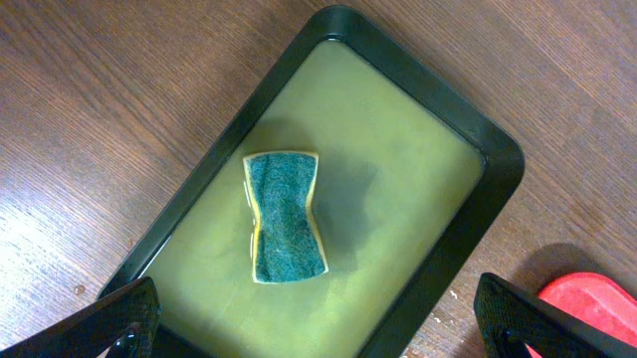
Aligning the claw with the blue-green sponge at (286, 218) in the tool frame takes 22 mm to the left and 51 mm down.
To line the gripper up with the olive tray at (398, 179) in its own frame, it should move 64 mm to the right and 43 mm down.
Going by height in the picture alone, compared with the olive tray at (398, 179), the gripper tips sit lower.
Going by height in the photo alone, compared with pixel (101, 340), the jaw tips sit higher.
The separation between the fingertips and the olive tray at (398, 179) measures 182 mm.
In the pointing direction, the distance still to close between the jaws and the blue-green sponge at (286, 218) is 119 mm.
